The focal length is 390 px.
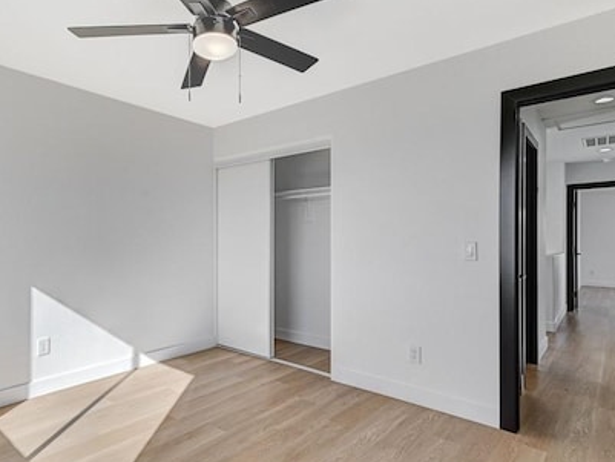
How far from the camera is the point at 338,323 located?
336 cm

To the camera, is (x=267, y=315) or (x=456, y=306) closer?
(x=456, y=306)

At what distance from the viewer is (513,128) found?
264 centimetres

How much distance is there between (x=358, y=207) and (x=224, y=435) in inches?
76.2

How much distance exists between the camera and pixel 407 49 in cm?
273

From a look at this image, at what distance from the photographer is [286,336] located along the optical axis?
4.72 meters

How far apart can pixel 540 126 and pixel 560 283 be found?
2766 mm

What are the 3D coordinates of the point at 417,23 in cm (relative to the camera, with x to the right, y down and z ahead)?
(61, -119, 242)

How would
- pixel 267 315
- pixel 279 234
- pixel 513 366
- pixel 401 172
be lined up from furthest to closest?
1. pixel 279 234
2. pixel 267 315
3. pixel 401 172
4. pixel 513 366

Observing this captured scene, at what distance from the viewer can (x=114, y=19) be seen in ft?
6.99

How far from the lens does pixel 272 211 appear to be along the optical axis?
3.96 m

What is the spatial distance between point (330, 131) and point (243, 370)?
2.27 metres

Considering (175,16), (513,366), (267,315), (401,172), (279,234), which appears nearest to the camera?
(175,16)

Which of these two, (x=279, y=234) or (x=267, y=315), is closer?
(x=267, y=315)

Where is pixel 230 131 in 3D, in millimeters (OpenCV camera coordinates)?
(-844, -1060, 4172)

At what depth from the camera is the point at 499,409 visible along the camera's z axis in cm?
263

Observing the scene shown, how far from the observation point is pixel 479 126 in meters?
2.77

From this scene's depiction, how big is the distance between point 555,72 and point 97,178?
333 centimetres

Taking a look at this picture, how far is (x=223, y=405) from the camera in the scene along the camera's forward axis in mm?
2769

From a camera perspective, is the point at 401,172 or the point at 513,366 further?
the point at 401,172

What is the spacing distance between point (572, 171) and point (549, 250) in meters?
2.90

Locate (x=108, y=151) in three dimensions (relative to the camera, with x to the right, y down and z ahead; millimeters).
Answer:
(-1759, -698, 3279)

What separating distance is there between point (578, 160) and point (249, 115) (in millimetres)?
6027
